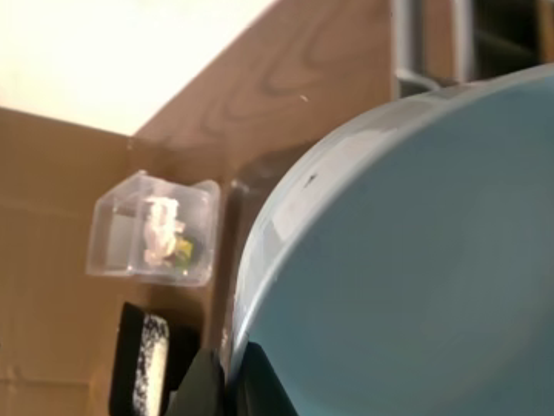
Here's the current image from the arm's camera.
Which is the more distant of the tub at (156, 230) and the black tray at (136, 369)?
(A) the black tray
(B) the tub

A

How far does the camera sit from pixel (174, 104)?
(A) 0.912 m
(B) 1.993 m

A

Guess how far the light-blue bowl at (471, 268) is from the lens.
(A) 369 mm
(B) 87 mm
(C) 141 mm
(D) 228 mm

C

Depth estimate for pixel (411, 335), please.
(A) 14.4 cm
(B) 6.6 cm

A

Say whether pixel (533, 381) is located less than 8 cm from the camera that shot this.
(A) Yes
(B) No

B

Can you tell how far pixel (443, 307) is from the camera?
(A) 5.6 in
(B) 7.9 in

A

